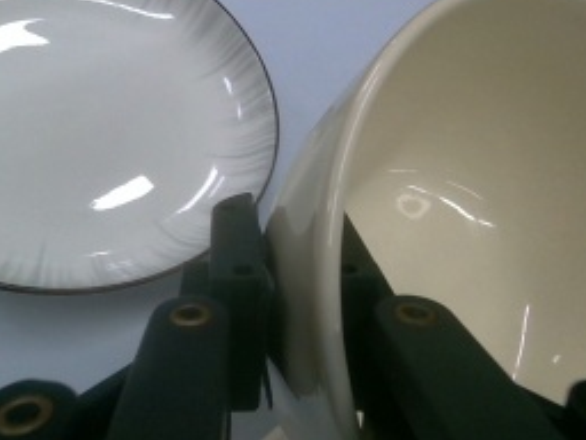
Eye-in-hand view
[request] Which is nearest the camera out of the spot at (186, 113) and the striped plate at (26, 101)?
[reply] striped plate at (26, 101)
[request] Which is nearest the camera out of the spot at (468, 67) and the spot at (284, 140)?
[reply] spot at (468, 67)
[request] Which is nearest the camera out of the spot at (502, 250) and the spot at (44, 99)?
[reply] spot at (502, 250)
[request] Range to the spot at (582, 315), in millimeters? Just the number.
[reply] 126
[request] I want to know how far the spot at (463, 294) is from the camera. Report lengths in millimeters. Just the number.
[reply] 143
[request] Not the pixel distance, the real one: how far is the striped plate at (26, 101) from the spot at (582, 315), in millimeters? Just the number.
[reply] 209
